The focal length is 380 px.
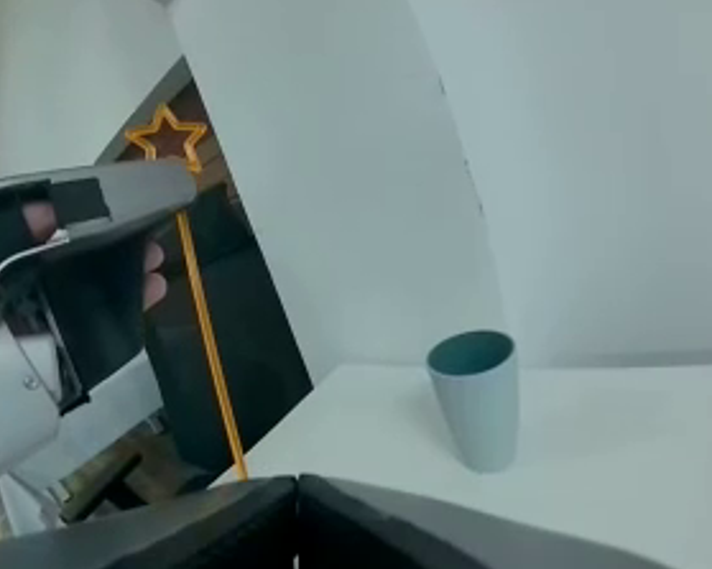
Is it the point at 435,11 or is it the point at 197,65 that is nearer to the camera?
the point at 435,11

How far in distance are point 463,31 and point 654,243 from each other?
0.398 metres

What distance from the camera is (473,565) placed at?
63 millimetres

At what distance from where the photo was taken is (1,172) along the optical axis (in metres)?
1.935

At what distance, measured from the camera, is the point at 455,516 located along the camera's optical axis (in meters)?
0.083

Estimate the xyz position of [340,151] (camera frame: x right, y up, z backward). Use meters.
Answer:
(-0.018, 0.178, -0.503)

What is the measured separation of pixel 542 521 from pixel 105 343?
343mm

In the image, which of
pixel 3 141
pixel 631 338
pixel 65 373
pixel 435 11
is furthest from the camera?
pixel 3 141

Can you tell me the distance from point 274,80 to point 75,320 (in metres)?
0.473

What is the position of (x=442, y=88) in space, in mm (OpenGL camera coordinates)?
(98, 214, -399)

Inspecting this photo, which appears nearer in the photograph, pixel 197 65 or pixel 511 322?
pixel 511 322

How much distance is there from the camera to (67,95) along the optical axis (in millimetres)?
1007

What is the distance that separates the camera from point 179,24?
560mm

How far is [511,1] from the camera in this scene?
0.466 metres

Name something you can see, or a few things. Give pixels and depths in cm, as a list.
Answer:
- cup (475, 401): 31.3 cm
- star (167, 136): 19.3 cm

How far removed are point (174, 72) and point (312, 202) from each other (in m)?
0.506

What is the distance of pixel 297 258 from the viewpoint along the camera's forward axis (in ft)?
2.066

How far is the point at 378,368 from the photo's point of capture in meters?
0.601
